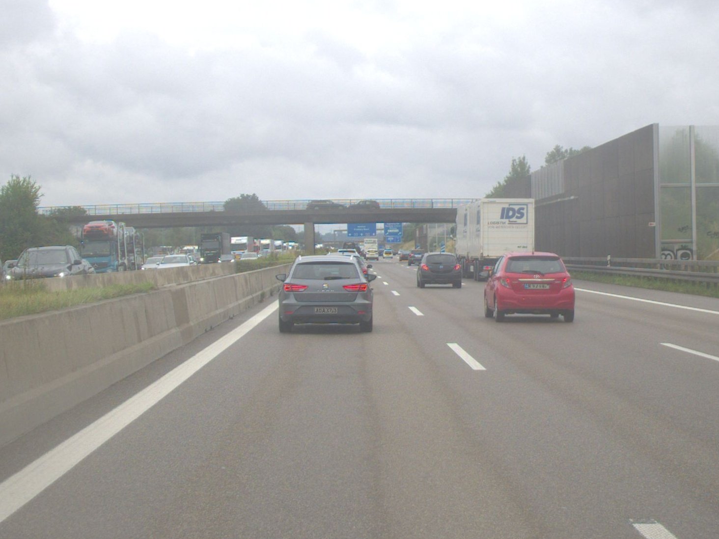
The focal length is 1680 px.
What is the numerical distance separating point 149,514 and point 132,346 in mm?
10280

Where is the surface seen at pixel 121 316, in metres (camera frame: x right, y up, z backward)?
(-2.74, -0.54, -19.39)

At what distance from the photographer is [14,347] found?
44.4 feet

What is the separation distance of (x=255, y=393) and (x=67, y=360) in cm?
246

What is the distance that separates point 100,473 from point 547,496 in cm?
305

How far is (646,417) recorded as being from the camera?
50.6 ft

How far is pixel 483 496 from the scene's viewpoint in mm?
10443

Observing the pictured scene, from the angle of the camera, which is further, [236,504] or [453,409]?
[453,409]

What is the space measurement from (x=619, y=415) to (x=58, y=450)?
5.42m

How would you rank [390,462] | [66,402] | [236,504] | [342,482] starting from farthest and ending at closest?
[66,402]
[390,462]
[342,482]
[236,504]

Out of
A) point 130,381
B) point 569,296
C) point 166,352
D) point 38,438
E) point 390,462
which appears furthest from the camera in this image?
point 569,296

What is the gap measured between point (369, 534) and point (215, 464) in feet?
9.90

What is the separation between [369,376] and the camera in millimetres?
20196

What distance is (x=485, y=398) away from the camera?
1728 cm

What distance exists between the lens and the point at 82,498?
10.2 metres

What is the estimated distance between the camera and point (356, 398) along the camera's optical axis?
1728 centimetres

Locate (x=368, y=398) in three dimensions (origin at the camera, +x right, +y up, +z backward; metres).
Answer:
(0.09, -1.31, -17.23)

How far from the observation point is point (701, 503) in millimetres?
10201

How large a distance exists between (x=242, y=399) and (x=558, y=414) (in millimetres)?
3457

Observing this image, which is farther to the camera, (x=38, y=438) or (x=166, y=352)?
(x=166, y=352)

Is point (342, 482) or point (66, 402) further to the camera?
point (66, 402)

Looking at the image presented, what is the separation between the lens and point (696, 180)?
7810 cm

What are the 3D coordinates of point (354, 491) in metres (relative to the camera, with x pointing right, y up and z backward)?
(-0.03, -1.39, -10.60)
